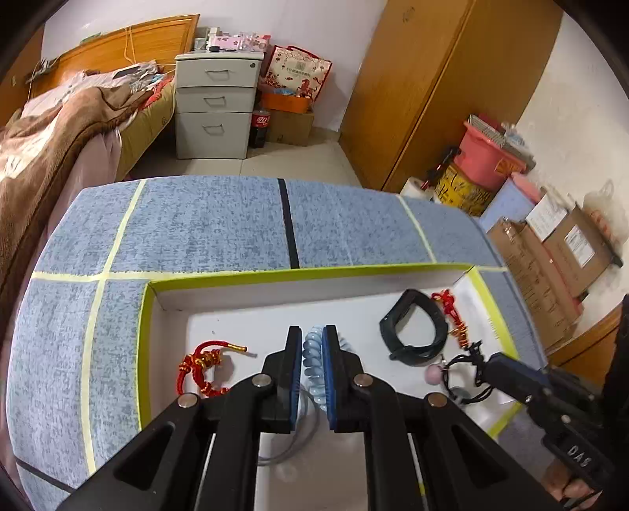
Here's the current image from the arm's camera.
Q1. How far from the camera would you say the wooden wardrobe at (452, 87) is (centimetres)?
A1. 59.6 cm

Q2. What's the distance to the pink bead at (434, 374) from the camera position (centimetres)?
A2. 15.3 cm

Q3. Depth reading at the black wristband at (413, 334) (centimetres)?
A3. 17.8 cm

Q4. Which is closest to the camera between the green-rimmed white tray at (275, 275) and the red knot charm at (451, 311)?
A4. the green-rimmed white tray

Q5. Please tell me the depth of pixel (186, 421) as seen from the camera. Report lengths in centimetres.
A5. 5.5 cm

Q6. pixel (438, 98) or pixel (245, 421) nearer to camera
A6. pixel (245, 421)

Q7. Find the difference in distance from the camera, pixel (349, 84) versus pixel (208, 75). Report lengths in centimetres.
A7. 51.6 cm

Q8. What's the distance from my viewpoint to pixel (251, 93) (centimetres)?
A8. 86.1 cm

